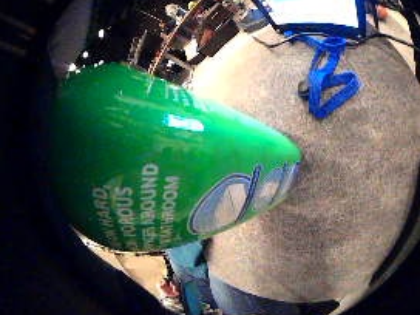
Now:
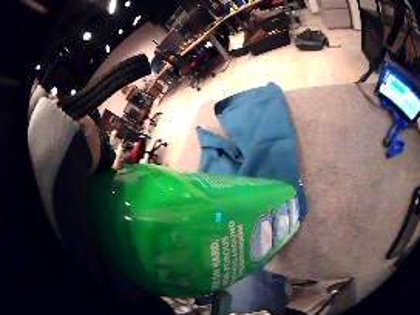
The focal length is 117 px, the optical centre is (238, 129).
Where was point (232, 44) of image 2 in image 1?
[188, 54]
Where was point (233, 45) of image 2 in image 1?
[190, 55]
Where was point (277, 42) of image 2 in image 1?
[227, 34]
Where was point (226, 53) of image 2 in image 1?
[187, 64]
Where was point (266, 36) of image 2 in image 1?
[214, 33]
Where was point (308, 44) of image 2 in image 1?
[252, 24]
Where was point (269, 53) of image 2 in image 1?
[223, 48]
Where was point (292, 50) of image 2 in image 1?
[242, 36]
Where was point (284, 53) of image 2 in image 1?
[236, 42]
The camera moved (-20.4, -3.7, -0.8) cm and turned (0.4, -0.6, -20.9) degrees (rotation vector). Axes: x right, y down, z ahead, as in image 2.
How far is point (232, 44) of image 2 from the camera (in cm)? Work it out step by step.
Same point in image 1: (188, 54)
Lens distortion: too large to triangulate
Depth by eye ≈ 159.7 cm
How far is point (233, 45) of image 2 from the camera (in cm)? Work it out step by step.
Same point in image 1: (190, 55)
Lens distortion: too large to triangulate
Depth by eye ≈ 160.0 cm
